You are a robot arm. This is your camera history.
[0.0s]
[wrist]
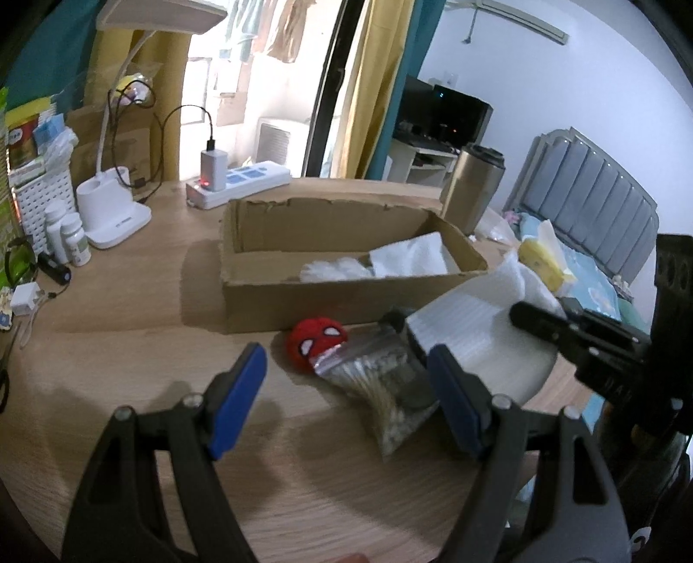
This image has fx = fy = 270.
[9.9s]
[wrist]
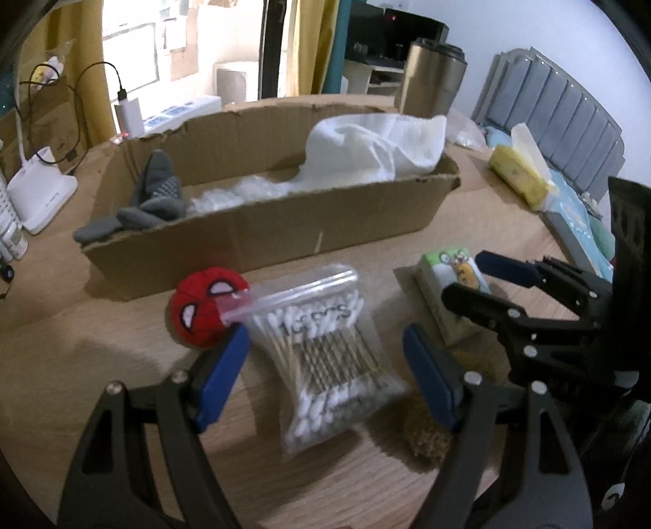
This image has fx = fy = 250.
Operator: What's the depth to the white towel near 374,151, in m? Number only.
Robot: 0.162
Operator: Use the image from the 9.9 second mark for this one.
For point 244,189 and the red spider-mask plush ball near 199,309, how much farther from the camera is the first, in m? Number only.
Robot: 0.046
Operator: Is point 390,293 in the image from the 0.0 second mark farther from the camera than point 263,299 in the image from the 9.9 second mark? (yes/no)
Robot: Yes.
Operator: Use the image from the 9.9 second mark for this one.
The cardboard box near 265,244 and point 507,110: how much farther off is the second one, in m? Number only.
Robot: 1.128
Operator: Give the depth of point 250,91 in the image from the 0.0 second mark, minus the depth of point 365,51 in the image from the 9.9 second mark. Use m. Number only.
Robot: 0.633
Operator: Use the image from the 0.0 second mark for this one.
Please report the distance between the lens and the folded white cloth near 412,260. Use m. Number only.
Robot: 0.310
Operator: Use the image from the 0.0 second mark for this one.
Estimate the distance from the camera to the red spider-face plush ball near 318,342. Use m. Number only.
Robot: 0.199
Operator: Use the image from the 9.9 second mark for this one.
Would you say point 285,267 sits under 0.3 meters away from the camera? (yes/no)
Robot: Yes.
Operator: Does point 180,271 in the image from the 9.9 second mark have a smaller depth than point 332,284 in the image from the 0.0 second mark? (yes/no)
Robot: Yes.
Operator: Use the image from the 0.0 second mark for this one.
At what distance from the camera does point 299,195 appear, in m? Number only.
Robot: 0.448
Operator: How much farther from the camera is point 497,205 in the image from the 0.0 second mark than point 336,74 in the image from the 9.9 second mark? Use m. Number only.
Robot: 1.056
